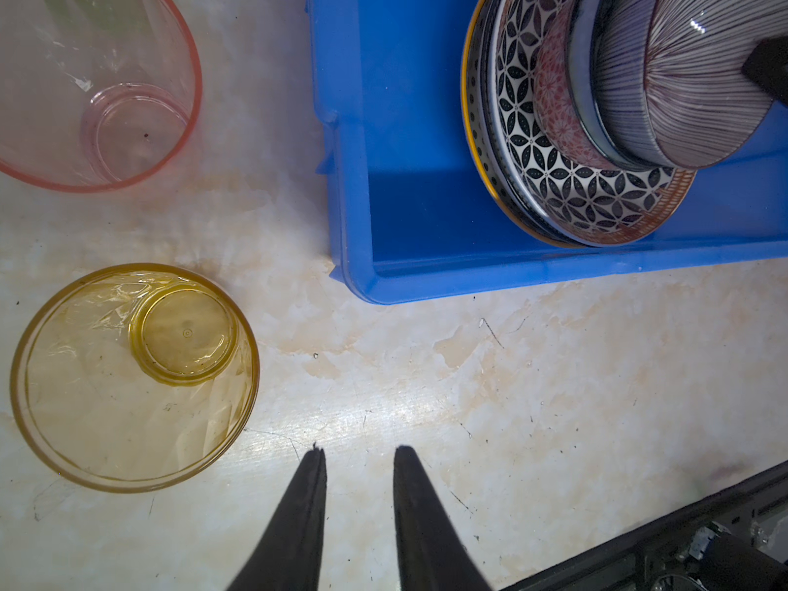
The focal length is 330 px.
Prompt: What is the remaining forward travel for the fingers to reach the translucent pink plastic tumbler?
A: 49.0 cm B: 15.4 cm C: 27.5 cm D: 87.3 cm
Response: B

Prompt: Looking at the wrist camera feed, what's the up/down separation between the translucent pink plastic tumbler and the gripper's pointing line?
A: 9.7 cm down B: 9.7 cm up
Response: B

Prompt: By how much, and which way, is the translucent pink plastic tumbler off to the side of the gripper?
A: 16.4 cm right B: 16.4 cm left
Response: B

